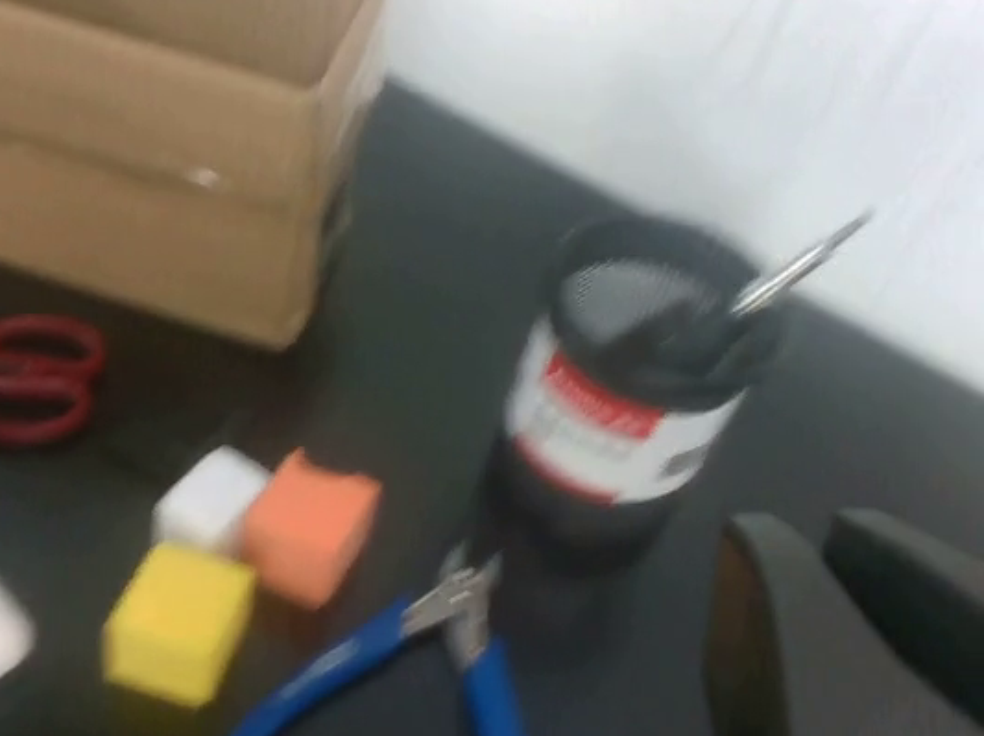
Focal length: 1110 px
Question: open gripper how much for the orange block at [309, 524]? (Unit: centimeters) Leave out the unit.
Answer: 4.3

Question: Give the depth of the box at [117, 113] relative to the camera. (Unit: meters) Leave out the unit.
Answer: 0.422

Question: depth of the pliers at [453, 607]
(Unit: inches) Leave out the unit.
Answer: 16.2

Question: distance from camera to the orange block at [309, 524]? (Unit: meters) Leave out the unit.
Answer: 0.394

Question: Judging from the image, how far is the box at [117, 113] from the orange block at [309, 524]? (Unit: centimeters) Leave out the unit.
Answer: 17.2

